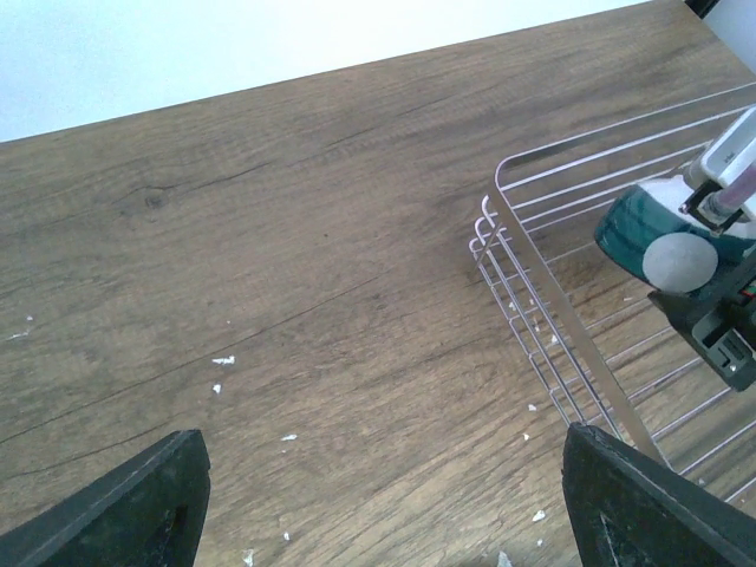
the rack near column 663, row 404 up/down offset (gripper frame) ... Down 173 mm
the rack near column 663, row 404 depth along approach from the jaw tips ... 229 mm
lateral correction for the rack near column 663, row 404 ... Right 229 mm
